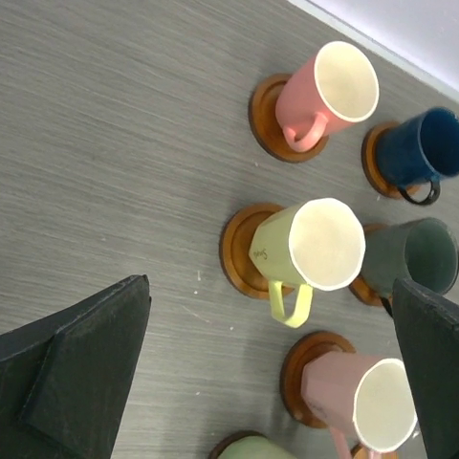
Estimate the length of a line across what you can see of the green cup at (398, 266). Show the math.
Physical size ≈ 11.7 cm
Edges: (364, 280), (456, 243)
Size in the image = √((456 - 364)² + (280 - 243)²) = 99 px
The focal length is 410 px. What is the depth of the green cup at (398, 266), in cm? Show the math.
Depth = focal length × physical size / size in the image = 410 × 11.7 / 99 = 48.5 cm
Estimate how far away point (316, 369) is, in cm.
43.9
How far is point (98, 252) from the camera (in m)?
0.392
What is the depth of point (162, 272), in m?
0.418
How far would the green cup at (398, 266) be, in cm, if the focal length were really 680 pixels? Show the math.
Depth = focal length × physical size / size in the image = 680 × 11.7 / 99 = 80.4 cm
